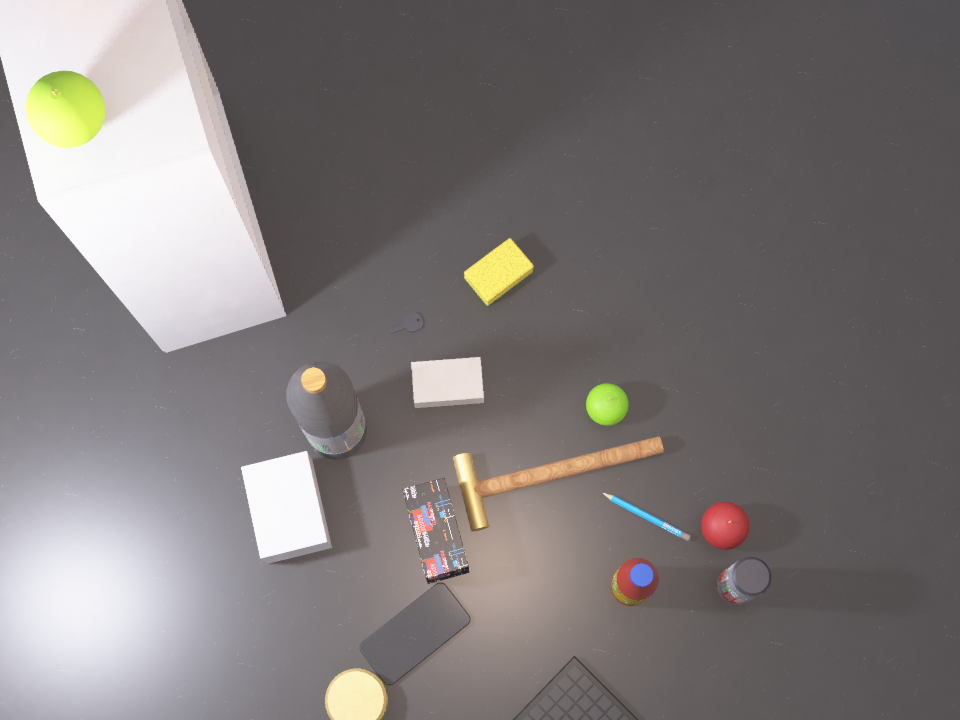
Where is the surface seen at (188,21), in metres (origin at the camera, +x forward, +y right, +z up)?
(1.980, -0.408, 0.473)

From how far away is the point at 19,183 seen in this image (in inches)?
85.67

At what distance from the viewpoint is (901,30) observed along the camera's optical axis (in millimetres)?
2243

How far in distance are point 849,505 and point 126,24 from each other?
119.6 centimetres

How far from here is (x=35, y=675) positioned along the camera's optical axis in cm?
198.9

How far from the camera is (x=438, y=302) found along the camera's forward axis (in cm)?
212.8

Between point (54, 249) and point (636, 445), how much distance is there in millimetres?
925

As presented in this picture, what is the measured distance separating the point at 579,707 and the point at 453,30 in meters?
1.057

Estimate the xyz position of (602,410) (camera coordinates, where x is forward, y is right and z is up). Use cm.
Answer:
(203.2, 17.6, -7.2)

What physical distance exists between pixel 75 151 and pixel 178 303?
1.409 ft

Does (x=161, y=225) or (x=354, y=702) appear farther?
(x=354, y=702)

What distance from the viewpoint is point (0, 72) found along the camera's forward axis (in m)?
2.223

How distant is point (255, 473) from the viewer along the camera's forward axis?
199.4 cm

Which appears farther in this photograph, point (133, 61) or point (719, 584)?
point (719, 584)

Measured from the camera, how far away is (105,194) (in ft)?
5.050

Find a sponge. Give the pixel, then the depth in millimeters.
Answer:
(498, 272), 2106 millimeters

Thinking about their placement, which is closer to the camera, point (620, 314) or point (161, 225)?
point (161, 225)

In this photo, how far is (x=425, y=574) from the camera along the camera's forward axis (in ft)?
6.388

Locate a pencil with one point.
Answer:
(648, 517)
